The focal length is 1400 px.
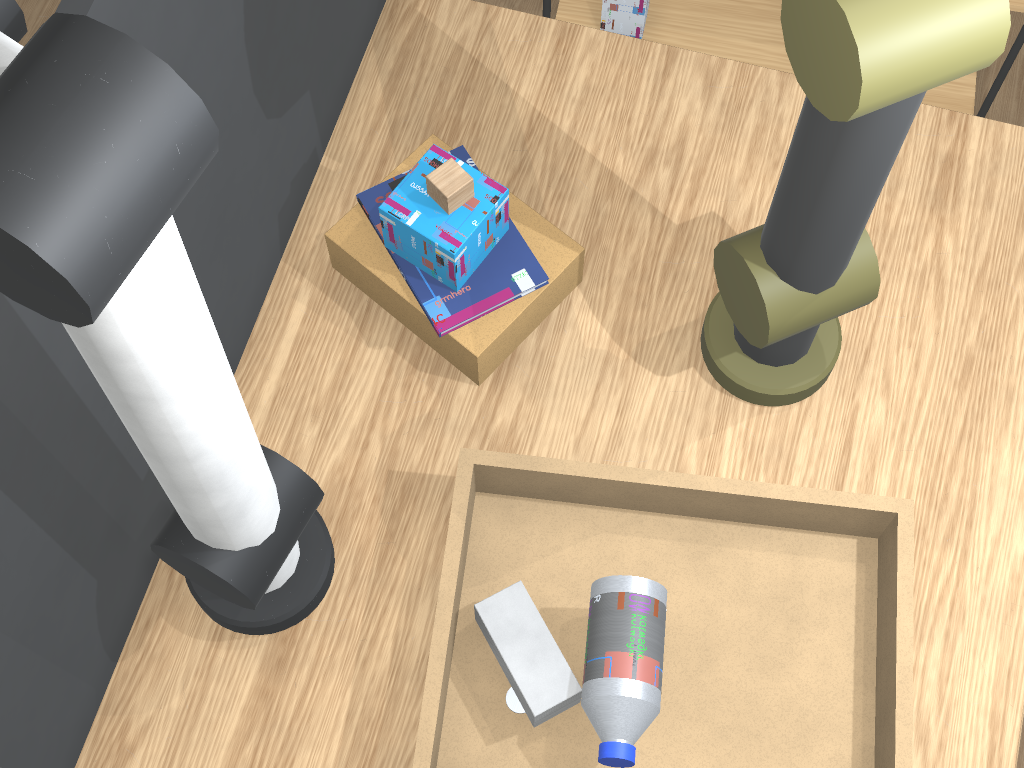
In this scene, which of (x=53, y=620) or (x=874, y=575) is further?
(x=874, y=575)

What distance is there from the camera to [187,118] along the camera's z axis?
2.142 feet

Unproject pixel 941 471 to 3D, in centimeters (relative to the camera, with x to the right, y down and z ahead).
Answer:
(40.3, 8.2, 131.2)

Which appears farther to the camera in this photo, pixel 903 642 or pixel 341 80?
pixel 341 80

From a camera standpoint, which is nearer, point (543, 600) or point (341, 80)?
point (543, 600)

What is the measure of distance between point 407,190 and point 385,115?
0.24m

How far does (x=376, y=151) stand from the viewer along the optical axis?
1459mm

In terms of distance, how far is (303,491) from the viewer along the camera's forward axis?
1.15 metres

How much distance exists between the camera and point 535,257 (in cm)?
132.0

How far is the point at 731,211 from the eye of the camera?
142.8 cm

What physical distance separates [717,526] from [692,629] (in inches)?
3.95

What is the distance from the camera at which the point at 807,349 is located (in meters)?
1.31

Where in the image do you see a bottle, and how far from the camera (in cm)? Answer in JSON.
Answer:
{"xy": [623, 663], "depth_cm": 114.4}

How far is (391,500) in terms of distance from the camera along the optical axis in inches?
51.21

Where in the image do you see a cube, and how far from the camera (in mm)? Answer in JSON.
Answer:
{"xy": [450, 186], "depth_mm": 1233}

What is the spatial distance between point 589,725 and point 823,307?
41.3 centimetres

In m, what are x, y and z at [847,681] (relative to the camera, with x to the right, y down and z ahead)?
(0.295, 0.261, 1.228)

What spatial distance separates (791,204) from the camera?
1087 millimetres

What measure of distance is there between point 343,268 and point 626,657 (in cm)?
48.6
